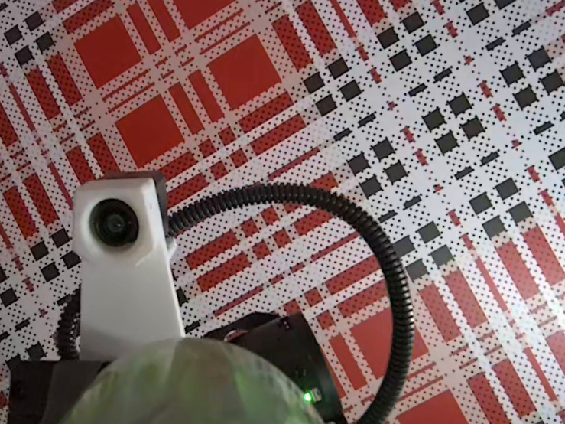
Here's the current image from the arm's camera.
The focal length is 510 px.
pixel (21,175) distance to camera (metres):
0.63
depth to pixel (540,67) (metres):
0.70
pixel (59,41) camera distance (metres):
0.64
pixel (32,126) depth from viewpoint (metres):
0.63
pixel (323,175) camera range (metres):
0.68
